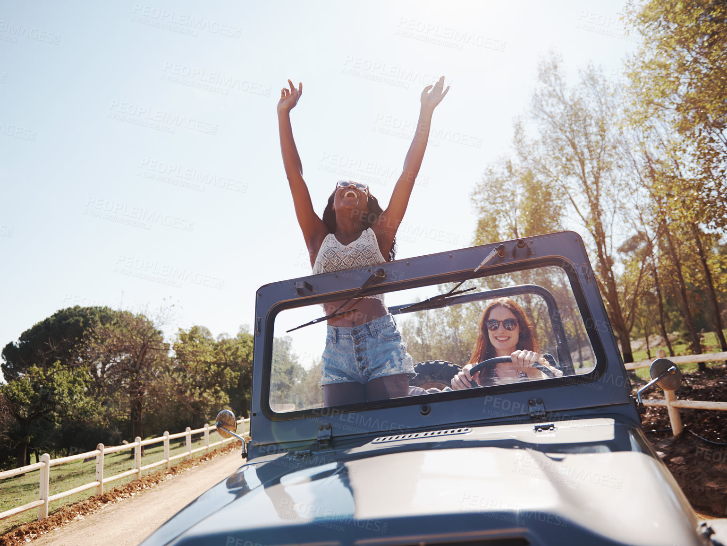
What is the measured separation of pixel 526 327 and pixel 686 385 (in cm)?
906

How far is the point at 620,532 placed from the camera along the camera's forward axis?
942mm

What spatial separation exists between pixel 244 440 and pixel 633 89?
11250 millimetres

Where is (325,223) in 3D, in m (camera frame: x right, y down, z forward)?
(-0.24, -0.31, 2.91)

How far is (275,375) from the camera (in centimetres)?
236

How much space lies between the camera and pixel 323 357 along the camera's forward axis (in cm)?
242

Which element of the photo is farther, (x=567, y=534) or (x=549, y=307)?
(x=549, y=307)

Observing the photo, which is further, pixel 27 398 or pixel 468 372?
pixel 27 398

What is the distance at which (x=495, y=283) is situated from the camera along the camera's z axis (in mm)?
2432

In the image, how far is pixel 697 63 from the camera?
27.7 feet

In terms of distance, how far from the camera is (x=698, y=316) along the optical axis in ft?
108

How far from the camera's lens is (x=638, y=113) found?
9901 millimetres

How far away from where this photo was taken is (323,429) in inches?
81.5

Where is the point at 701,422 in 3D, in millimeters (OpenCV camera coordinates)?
(4824, 2132, 6858)

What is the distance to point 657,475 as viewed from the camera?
1221 millimetres

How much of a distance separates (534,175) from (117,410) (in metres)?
20.4

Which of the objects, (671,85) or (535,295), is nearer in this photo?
(535,295)

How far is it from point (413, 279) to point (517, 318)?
648mm

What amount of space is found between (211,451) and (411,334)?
16.4 m

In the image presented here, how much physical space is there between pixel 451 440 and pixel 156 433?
30.3 metres

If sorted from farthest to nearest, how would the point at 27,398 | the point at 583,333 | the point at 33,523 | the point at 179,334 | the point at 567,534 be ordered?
the point at 179,334 > the point at 27,398 > the point at 33,523 > the point at 583,333 > the point at 567,534

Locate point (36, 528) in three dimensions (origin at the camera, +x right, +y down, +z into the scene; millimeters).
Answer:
(-4884, 3809, 6899)

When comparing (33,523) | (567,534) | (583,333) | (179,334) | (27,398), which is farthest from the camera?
(179,334)
